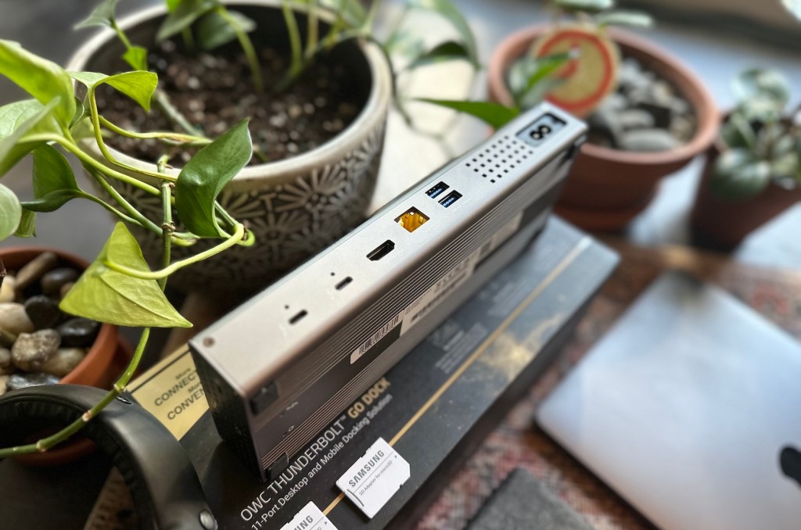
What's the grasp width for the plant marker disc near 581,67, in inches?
2.6
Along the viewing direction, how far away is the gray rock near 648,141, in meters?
0.653
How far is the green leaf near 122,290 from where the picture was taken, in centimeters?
37.2
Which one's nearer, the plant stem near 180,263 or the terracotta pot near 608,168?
plant stem
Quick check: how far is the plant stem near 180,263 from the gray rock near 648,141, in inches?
16.0
